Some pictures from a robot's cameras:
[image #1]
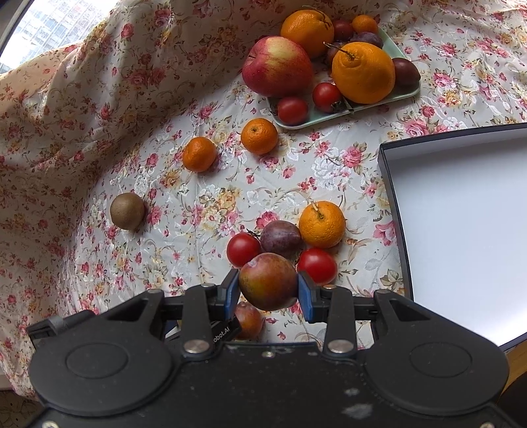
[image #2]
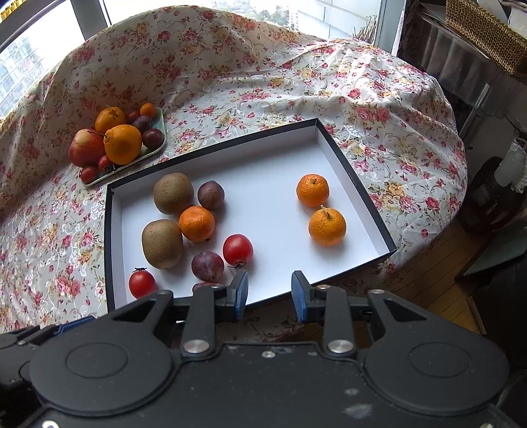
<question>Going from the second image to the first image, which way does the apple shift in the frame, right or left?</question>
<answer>right</answer>
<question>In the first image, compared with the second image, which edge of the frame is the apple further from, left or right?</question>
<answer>left</answer>
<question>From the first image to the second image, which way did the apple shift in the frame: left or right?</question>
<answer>left</answer>
